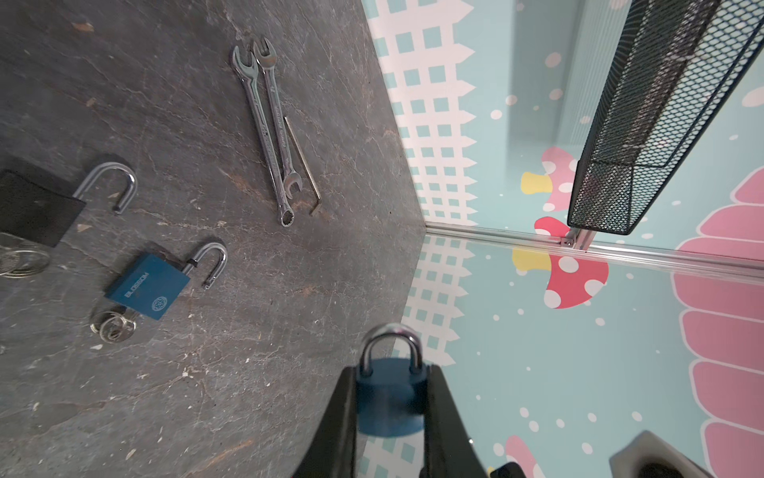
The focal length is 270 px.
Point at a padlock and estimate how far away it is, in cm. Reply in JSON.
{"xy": [391, 381], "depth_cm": 8.4}
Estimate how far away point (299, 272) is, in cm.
35.0
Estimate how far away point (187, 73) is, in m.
0.209
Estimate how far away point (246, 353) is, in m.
0.290
